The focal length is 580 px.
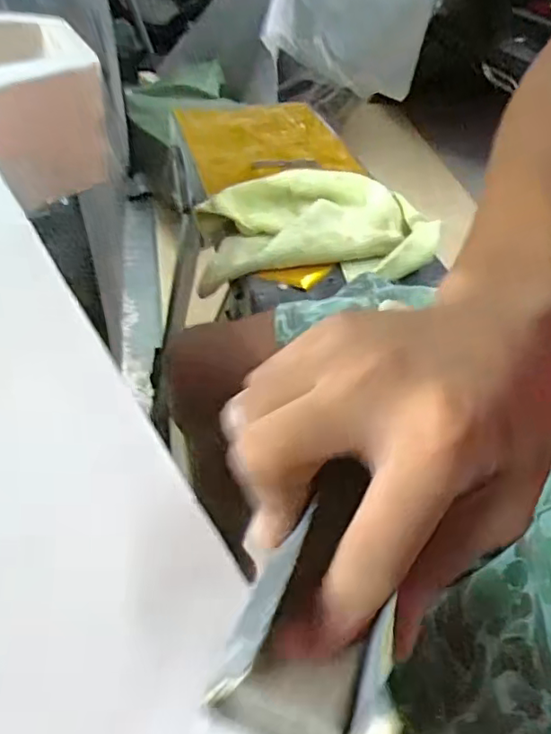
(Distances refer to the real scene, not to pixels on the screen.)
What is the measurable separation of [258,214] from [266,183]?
64 mm

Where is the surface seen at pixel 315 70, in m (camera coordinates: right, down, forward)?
(0.154, -1.144, 2.235)

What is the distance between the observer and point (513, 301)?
0.724 feet

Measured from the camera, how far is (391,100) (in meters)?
2.337

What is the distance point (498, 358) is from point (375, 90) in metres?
2.412

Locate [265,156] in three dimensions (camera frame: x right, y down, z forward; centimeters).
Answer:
(-1.5, -31.6, 87.0)

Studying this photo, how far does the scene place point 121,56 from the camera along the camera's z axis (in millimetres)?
2440

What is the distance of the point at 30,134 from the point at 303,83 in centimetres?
177.2

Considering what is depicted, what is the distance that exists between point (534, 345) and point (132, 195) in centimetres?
193.5

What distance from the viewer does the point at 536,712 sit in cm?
29.6

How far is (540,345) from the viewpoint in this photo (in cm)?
21.1

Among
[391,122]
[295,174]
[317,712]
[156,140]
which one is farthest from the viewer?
[391,122]

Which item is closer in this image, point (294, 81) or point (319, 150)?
point (319, 150)

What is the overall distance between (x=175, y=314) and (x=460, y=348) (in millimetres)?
1451

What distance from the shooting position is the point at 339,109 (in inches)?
92.93

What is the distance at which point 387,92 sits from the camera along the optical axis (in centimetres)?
228.3

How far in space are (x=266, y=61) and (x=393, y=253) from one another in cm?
215.7

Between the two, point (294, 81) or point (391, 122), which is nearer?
point (294, 81)

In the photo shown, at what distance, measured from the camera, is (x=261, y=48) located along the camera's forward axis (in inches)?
94.13

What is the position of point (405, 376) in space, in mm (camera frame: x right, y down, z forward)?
(40, 3, 177)

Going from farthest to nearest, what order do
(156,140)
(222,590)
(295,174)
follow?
(156,140)
(295,174)
(222,590)

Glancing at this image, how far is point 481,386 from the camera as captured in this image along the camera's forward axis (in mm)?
171
